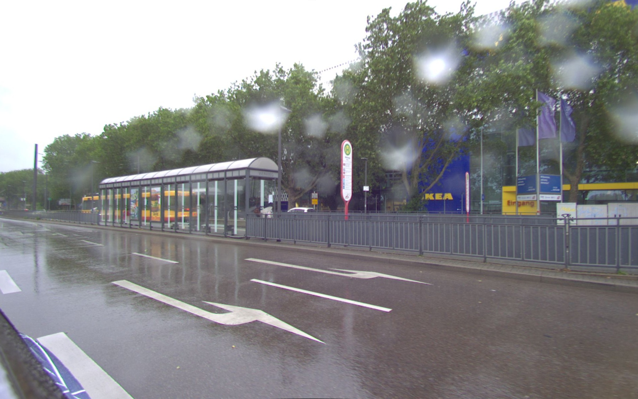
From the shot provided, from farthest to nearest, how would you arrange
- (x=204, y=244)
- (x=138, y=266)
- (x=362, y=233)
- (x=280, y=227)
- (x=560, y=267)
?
(x=138, y=266)
(x=204, y=244)
(x=280, y=227)
(x=362, y=233)
(x=560, y=267)

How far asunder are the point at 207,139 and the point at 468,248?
110 feet

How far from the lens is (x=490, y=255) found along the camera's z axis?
6975 millimetres

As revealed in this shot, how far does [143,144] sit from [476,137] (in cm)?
5007

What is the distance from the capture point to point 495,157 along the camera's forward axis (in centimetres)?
3502

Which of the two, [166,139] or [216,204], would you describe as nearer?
[216,204]

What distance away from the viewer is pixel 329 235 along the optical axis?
31.8ft

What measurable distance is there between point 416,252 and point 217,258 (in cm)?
856

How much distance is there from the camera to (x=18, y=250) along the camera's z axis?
1165 centimetres

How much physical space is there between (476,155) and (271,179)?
28.8 meters

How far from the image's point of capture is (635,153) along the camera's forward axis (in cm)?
2617

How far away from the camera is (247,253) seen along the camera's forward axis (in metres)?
12.1

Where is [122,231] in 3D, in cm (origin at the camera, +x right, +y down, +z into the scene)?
(-1077, 181, 1864)

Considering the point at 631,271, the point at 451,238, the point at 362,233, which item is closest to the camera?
the point at 631,271

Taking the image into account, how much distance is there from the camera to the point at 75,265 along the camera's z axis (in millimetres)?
8257

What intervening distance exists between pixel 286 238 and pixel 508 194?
163 ft

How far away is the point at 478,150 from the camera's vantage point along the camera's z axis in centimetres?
3490

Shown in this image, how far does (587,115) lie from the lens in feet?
100

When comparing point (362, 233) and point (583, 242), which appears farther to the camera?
point (362, 233)

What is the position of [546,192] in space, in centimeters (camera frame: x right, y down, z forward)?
(1911, -49, 2722)

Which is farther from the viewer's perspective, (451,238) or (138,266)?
(138,266)

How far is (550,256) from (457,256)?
5.92 feet

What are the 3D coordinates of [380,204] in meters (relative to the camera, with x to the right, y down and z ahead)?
(12.83, 1.20, 64.35)
